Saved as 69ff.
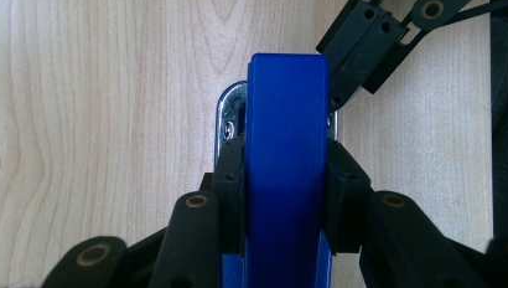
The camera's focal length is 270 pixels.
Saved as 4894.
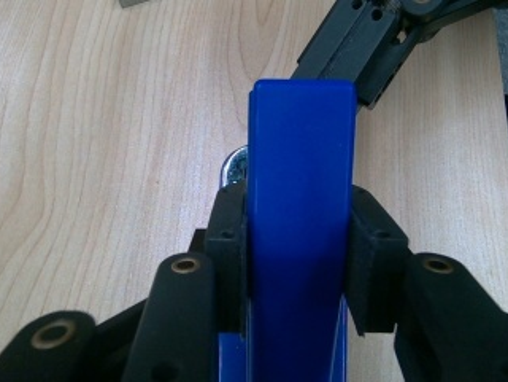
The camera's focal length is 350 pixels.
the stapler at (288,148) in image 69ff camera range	7.1 cm
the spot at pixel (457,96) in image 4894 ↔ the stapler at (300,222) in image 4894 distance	15.8 cm
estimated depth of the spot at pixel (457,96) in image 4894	18.1 cm
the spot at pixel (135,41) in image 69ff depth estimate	14.1 cm
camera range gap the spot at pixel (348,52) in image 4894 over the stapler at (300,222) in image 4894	2.2 cm
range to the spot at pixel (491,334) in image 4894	4.4 cm
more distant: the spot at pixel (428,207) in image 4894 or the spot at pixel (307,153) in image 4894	the spot at pixel (428,207) in image 4894
